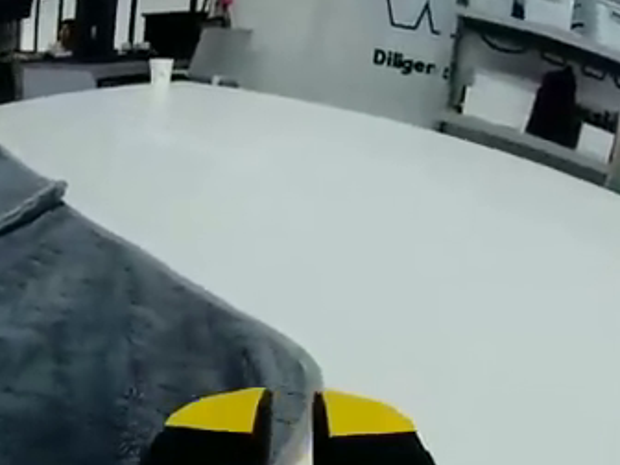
camera to the desk near 462,288 distance pls
Give it in metres.
0.28 m
How far do you reckon the desk near 462,288 is from the spot at pixel 405,6 in metres?
2.56 m
which one closer to camera, the spot at pixel 353,52 or the spot at pixel 475,87?
the spot at pixel 475,87
Which one is less deep in the scene, the spot at pixel 126,133 or the spot at pixel 91,268?
the spot at pixel 91,268
Tell me how far into the scene the spot at pixel 360,76 sits, measured from the camera. Give it in metres.
2.55 m
